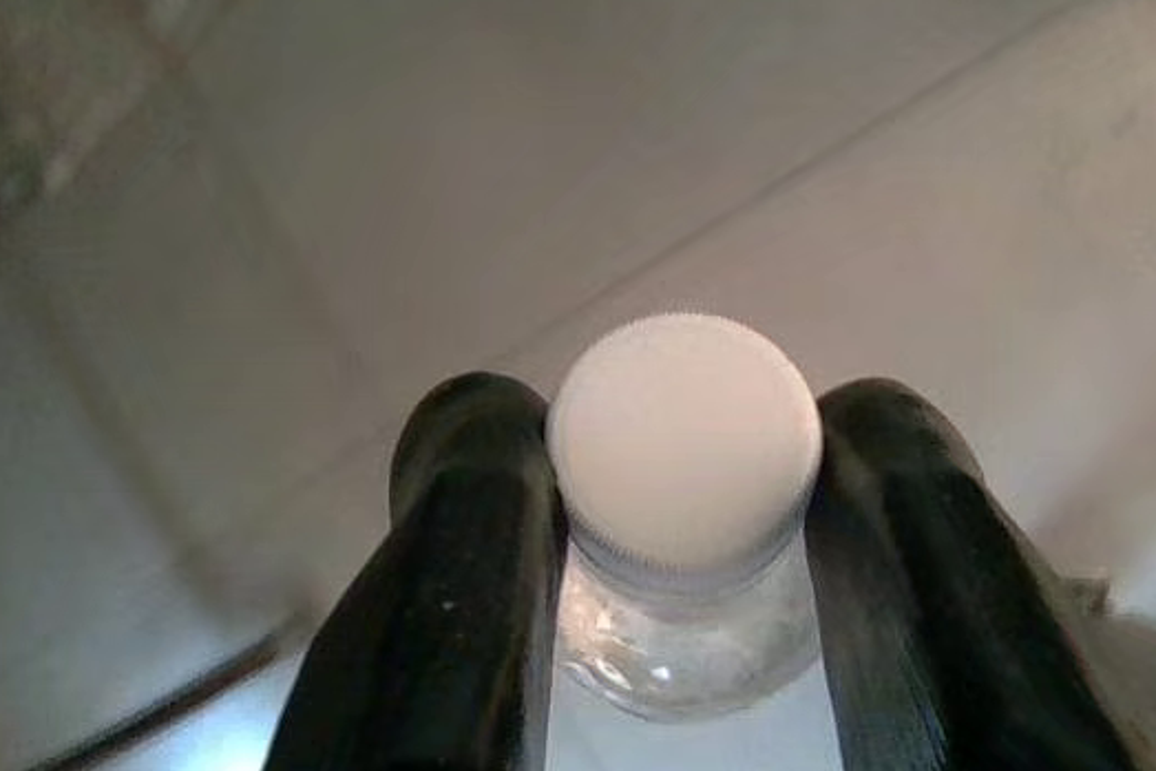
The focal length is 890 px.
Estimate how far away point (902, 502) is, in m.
0.072
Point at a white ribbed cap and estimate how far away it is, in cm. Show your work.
Position in the image: (684, 420)
Edge pixels: (685, 314), (685, 590)
Span in pixels = 590 - 314 = 276 px
Actual span: about 2.8 cm
Distance = focal length * actual span / span in pixels = 890 * 2.8 / 276 = 9.0 cm
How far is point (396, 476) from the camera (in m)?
0.094
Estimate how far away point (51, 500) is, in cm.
77.6
